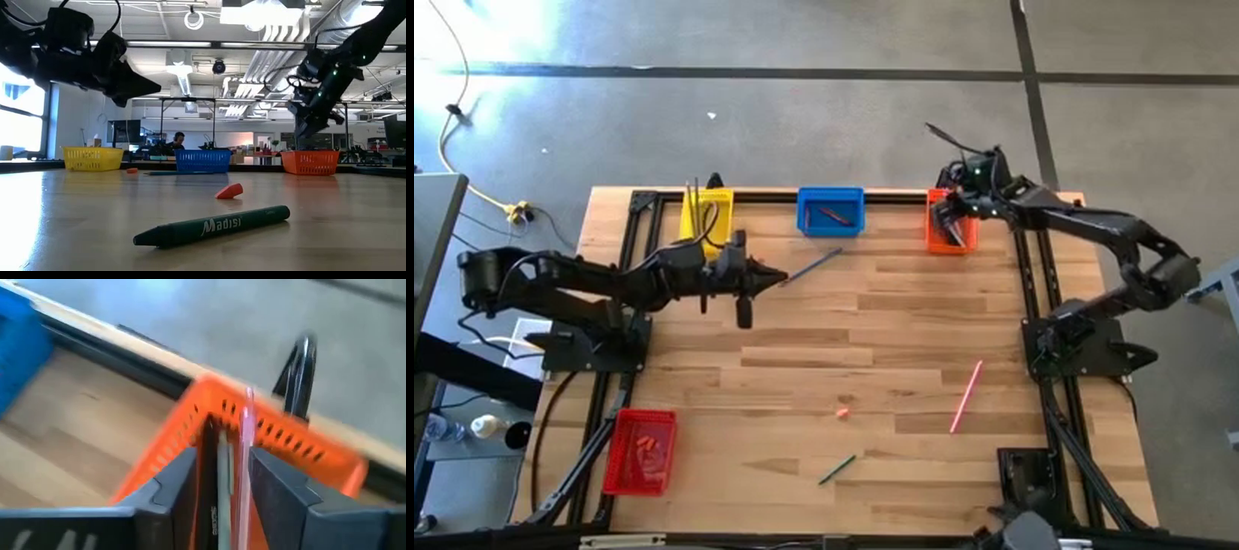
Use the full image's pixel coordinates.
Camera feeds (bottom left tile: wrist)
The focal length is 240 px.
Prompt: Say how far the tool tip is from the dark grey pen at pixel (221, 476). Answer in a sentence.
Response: Right now, the dark grey pen at pixel (221, 476) is 7.5 centimeters from the gripper tips.

